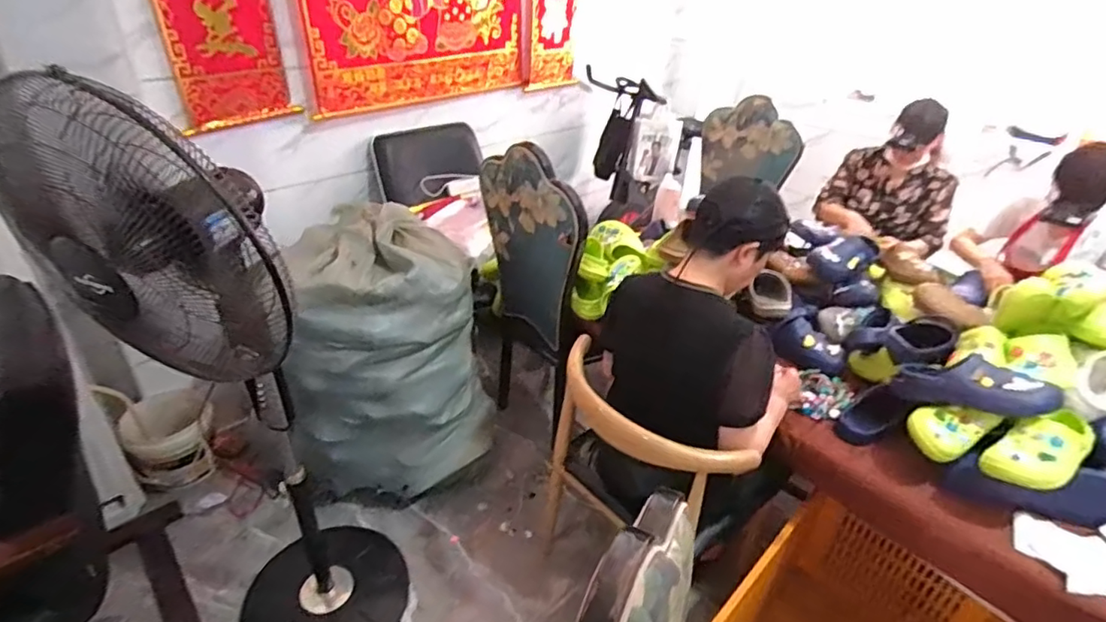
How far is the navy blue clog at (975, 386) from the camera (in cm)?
125.3
